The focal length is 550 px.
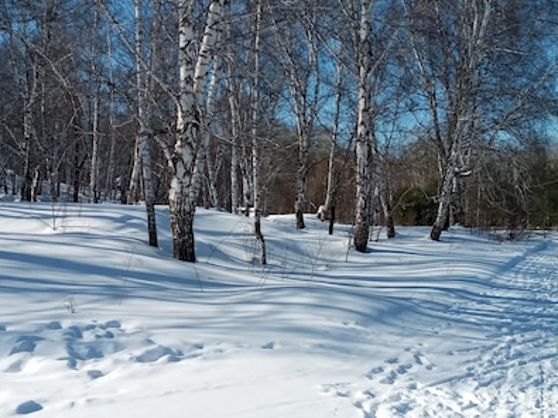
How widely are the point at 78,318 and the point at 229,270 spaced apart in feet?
12.8

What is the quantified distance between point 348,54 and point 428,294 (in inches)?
314

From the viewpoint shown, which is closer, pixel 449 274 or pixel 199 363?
pixel 199 363

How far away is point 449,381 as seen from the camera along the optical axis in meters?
4.33

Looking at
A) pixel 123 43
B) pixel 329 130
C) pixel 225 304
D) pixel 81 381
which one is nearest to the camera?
pixel 81 381

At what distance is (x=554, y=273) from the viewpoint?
12.3 meters

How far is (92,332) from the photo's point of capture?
15.5ft

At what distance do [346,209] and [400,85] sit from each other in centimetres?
1832

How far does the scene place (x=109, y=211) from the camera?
42.4 feet

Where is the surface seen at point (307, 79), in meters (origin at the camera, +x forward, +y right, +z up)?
(18.41, 0.92, 4.28)

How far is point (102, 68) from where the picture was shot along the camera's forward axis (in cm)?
1145

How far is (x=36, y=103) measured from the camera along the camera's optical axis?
16.6 m

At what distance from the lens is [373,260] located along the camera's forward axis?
40.4ft

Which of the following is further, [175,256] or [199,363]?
[175,256]

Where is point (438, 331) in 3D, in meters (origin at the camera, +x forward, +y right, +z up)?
(6.11, 1.76, -1.35)

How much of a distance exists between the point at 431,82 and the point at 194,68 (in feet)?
39.7

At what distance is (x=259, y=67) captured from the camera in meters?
15.6

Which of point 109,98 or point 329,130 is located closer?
point 109,98

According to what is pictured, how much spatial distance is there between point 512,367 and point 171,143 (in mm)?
6900

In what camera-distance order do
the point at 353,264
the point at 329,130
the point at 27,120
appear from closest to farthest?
the point at 353,264 < the point at 27,120 < the point at 329,130

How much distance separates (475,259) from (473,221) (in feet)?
51.4

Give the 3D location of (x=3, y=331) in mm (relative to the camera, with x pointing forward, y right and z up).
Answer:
(4481, -2313, -1025)

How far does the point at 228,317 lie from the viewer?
567 cm
